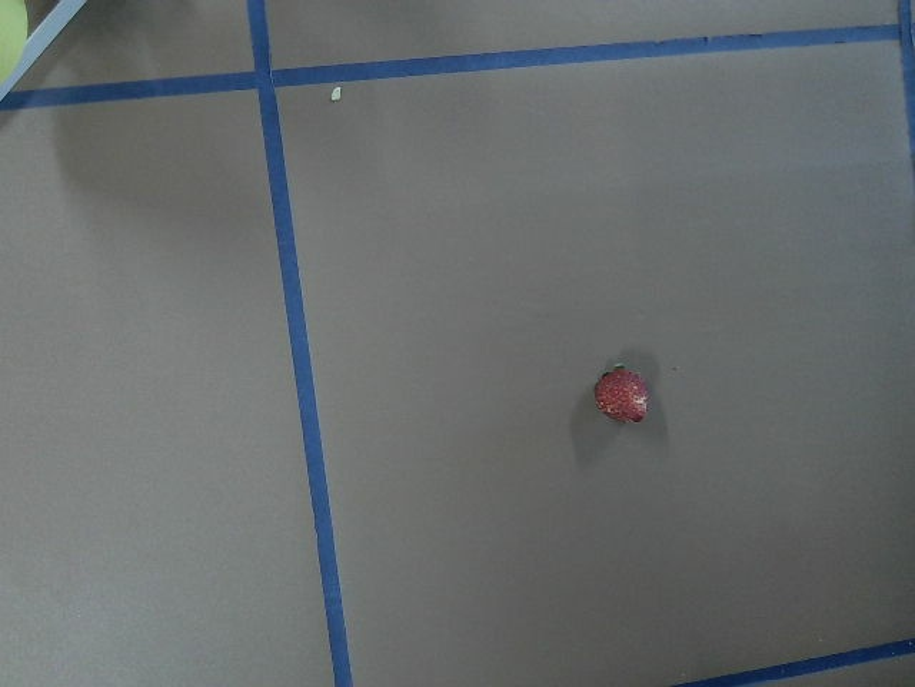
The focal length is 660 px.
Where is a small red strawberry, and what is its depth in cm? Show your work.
Position in the image: (621, 392)
Endpoints: (621, 365), (621, 421)
Apparent span = 421 − 365 = 56 px
Actual span ≈ 3.3 cm
Depth = focal length × actual span / apparent span = 660 × 3.3 / 56 = 38.9 cm
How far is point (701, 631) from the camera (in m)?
0.42
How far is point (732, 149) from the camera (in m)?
0.41
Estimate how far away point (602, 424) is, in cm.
40.6
